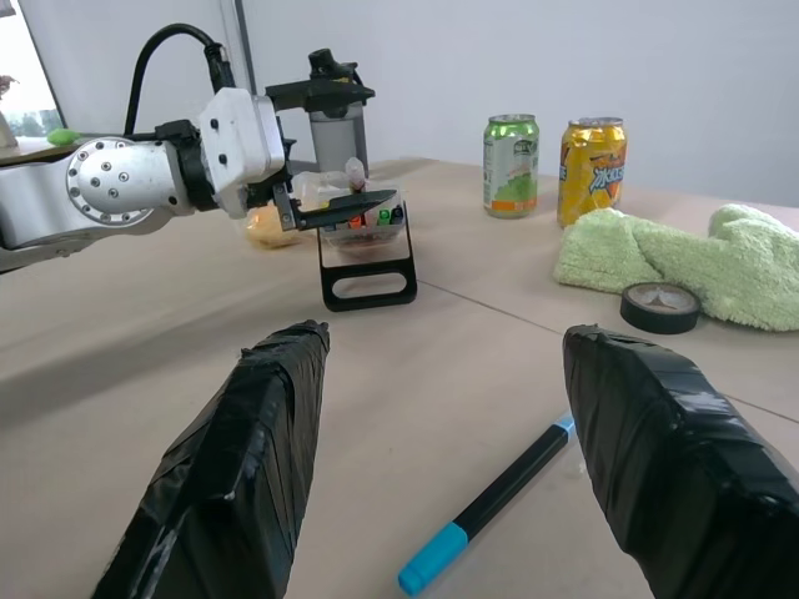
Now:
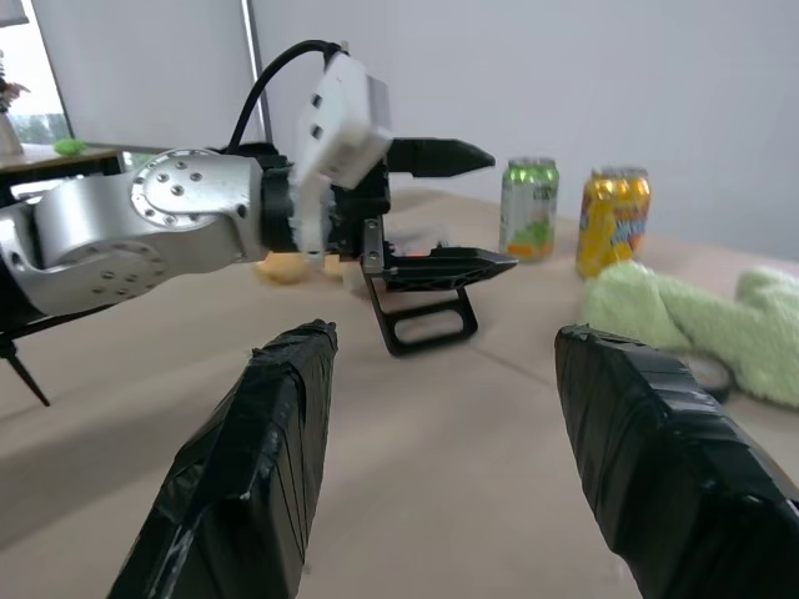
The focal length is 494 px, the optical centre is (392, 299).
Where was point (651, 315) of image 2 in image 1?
[623, 252]
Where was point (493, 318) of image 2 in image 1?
[476, 268]
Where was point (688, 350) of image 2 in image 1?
[659, 282]
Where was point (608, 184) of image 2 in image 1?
[584, 133]
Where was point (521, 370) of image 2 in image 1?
[500, 311]
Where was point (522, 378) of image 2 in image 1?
[501, 318]
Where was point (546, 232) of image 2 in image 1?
[528, 186]
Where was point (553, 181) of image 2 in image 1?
[533, 135]
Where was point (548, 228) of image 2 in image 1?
[530, 183]
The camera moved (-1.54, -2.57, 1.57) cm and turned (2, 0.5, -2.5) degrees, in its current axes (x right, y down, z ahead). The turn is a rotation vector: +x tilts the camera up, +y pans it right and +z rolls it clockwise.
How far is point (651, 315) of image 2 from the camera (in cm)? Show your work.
Same point in image 1: (623, 252)
Lens distortion: small
Corrected for the turn = (623, 252) rotated by (-2, -0.5, 2.5) degrees = (619, 279)
Parallax in y = 279 − 315 = -36 px
Pixels from centre = 279 − 299 = -20 px
Depth = (focal length × move down − pixels from centre × move ahead) / parallax = (494 × (-2.57) − (-20) × 1.57) / (-36) = (-1269.58 − (-31.4)) / (-36) = -1238.18 / (-36) = 34.4 cm
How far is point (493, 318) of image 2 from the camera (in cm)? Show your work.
Same point in image 1: (476, 268)
Lens distortion: small
Corrected for the turn = (476, 268) rotated by (-2, -0.5, 2.5) degrees = (472, 289)
Parallax in y = 289 − 318 = -29 px
Pixels from centre = 289 − 299 = -10 px
Depth = (focal length × move down − pixels from centre × move ahead) / parallax = (494 × (-2.57) − (-10) × 1.57) / (-29) = (-1269.58 − (-15.7)) / (-29) = -1253.88 / (-29) = 43.2 cm
